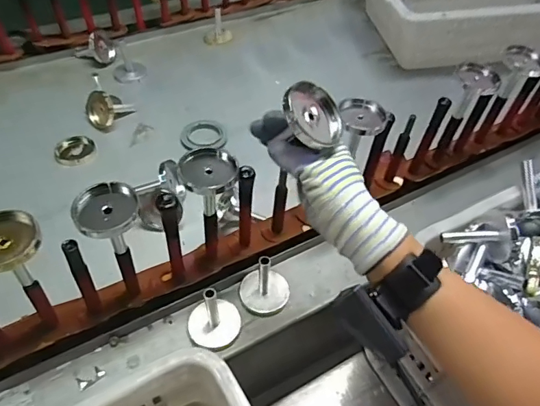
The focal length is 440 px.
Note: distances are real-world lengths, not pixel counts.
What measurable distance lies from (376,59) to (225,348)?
28.04 inches

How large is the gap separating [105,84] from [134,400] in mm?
642

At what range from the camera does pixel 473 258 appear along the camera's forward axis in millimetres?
522

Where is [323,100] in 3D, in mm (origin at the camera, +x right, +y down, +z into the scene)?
(51, -97, 419)

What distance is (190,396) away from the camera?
1.575 ft

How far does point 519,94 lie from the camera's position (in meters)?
0.697

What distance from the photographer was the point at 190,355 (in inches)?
16.39

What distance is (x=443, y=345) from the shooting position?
0.365 meters

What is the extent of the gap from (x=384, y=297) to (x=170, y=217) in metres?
0.242

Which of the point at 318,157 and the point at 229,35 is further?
the point at 229,35

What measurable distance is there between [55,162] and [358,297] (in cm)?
57.7

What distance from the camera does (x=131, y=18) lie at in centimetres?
95.7

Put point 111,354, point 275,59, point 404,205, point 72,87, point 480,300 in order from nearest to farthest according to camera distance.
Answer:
point 480,300, point 111,354, point 404,205, point 72,87, point 275,59

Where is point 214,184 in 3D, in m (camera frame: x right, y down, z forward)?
(-0.058, -0.019, 0.463)

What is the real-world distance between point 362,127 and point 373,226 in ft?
0.648

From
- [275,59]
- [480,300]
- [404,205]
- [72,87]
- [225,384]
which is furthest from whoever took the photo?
[275,59]

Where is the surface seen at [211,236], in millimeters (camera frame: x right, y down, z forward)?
(-73, 43, 557)

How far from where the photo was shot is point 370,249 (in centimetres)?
38.5

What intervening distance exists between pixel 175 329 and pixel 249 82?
1.831 ft

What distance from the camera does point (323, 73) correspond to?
947 millimetres

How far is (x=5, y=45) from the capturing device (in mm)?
873

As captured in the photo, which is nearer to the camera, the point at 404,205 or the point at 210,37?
the point at 404,205

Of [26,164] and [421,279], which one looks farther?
[26,164]
